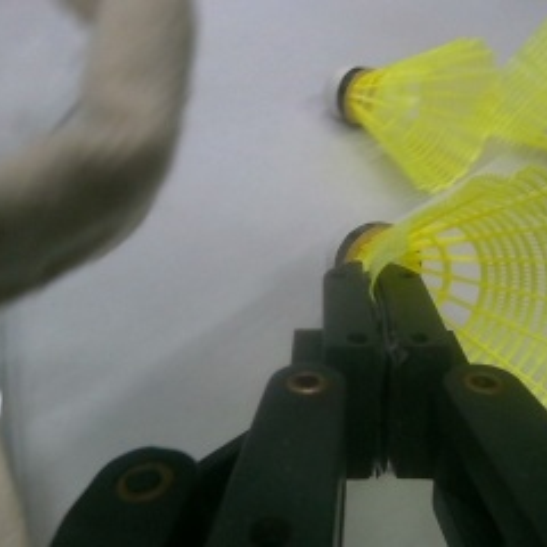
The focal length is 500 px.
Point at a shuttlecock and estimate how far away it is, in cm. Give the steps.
Location: (420, 101)
Edge pixels: (405, 61), (439, 188)
Apparent size = √((439 − 405)² + (188 − 61)²) = 131 px
Actual size ≈ 5.9 cm
Distance = focal length × actual size ÷ apparent size = 500 × 5.9 ÷ 131 = 22.5 cm
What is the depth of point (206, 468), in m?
0.064
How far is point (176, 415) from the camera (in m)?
0.145
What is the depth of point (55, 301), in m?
0.167
